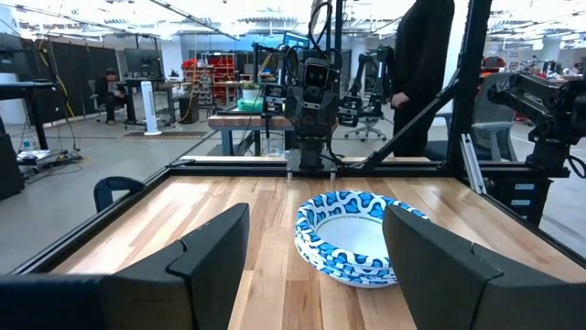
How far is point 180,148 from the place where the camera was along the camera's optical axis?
13.834 ft

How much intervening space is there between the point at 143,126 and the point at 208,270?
6.23m

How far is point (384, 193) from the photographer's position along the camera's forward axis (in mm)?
647

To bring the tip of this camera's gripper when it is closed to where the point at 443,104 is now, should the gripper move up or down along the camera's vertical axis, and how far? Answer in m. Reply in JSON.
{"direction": "up", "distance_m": 0.168}

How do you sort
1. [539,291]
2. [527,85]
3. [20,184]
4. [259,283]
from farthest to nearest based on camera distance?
[20,184]
[527,85]
[259,283]
[539,291]

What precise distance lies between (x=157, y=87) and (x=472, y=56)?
5.42 meters

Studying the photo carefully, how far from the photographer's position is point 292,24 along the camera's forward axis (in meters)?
4.84

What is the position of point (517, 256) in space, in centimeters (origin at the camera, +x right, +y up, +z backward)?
(32.5, -12.9, -42.7)

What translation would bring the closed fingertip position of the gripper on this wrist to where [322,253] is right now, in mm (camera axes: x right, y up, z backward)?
(21, -78, -227)

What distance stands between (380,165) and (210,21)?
500.9 cm

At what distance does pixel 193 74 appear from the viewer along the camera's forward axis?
5050mm

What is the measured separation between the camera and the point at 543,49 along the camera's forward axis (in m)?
4.14

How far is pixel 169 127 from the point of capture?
544.2 centimetres

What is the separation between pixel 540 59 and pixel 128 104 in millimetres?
6549

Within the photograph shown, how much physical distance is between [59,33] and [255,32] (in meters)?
3.18

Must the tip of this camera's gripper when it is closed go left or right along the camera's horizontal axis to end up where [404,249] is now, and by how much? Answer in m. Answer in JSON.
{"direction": "right", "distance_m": 0.023}

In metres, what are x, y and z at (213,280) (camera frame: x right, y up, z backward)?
(-0.020, -0.027, -0.071)

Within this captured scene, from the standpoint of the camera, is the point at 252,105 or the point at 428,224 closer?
the point at 428,224

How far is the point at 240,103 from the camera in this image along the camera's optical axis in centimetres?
211.5

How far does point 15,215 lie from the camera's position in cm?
238.1

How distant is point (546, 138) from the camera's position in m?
0.74

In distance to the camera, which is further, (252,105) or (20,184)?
(20,184)

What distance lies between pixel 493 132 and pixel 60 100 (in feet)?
17.26

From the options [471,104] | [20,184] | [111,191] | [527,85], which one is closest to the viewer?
[111,191]

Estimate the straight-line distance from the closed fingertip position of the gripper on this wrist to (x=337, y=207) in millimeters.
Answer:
362

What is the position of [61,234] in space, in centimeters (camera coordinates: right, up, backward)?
(-167.9, -47.8, -211.4)

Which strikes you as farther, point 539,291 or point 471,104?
point 471,104
